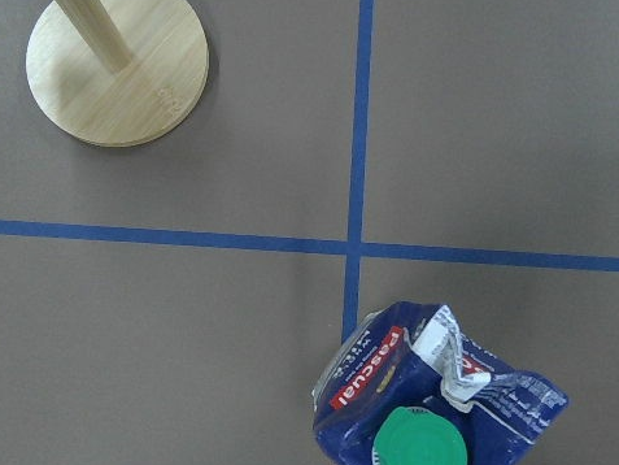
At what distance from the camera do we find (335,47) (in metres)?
0.441

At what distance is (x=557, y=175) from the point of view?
0.423 m

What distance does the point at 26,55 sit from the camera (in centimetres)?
44.0

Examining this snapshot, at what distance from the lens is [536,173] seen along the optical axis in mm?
423

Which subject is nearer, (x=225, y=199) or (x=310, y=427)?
(x=310, y=427)

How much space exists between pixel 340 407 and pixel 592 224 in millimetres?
256

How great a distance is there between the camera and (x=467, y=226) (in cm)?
41.7

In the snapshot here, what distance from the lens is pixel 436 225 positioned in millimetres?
417

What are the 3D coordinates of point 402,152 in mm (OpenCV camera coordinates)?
(66, -56, 427)

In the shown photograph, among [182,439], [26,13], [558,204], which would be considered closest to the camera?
[182,439]

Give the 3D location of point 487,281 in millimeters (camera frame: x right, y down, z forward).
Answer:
(122, 33, 410)

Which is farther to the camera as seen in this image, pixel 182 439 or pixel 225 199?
pixel 225 199

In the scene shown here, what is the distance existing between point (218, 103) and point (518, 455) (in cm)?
31.6

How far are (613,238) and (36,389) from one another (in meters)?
0.405

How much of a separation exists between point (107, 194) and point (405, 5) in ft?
0.827

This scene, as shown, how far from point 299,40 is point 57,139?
0.184 metres

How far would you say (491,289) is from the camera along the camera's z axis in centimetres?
41.0

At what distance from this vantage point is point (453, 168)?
0.424 m

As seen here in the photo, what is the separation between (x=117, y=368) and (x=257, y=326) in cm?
9.8

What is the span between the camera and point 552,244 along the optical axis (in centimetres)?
41.4

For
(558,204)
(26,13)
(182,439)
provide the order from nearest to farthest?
(182,439)
(558,204)
(26,13)

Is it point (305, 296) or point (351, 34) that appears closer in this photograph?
point (305, 296)

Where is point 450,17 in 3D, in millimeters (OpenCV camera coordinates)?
(102, -155, 444)
